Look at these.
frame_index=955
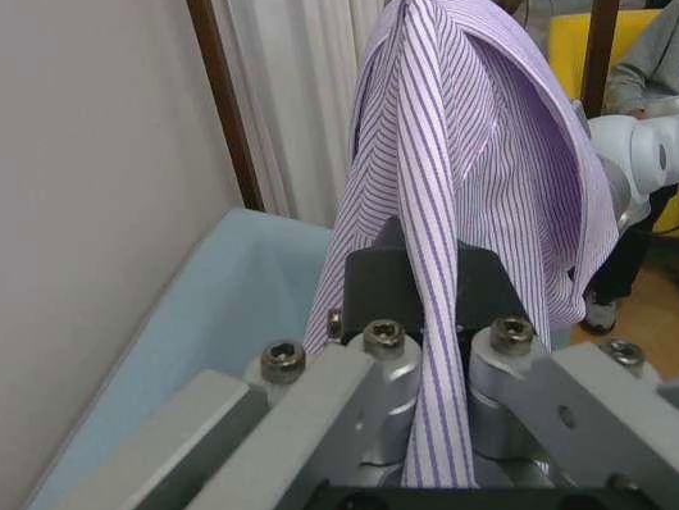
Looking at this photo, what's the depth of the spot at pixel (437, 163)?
6.5 inches

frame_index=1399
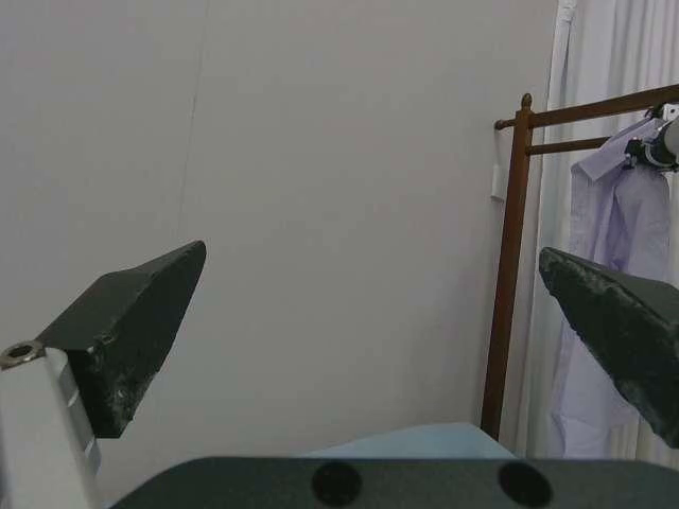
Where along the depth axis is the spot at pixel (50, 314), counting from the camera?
18.1 inches

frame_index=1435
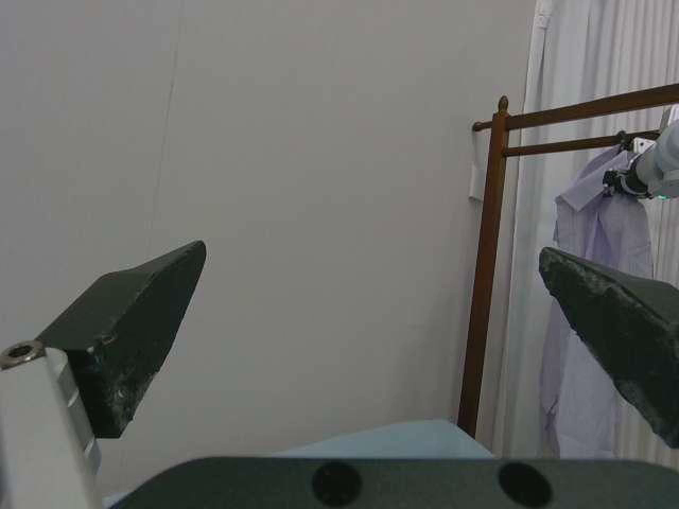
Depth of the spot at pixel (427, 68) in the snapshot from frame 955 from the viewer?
6.9 inches

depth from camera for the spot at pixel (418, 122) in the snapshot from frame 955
6.7 inches

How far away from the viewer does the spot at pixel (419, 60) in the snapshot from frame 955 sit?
7.0 inches

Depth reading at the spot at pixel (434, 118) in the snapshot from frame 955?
6.7 inches

